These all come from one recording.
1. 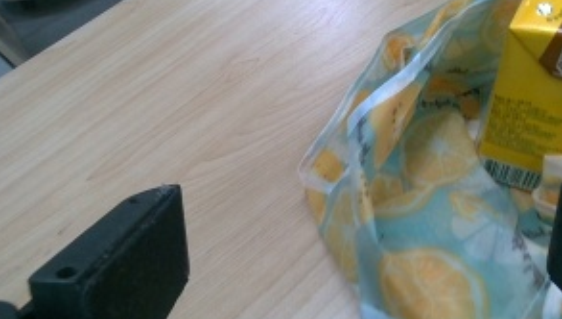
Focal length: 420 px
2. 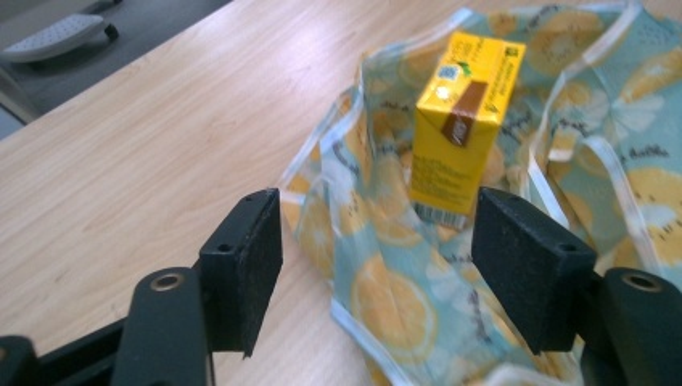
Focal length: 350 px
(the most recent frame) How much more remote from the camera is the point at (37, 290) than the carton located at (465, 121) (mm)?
About 98 mm
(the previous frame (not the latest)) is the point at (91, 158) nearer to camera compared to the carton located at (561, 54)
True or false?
False
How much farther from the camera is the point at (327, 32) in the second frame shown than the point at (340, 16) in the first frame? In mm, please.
52 mm
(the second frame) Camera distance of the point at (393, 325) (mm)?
About 161 mm
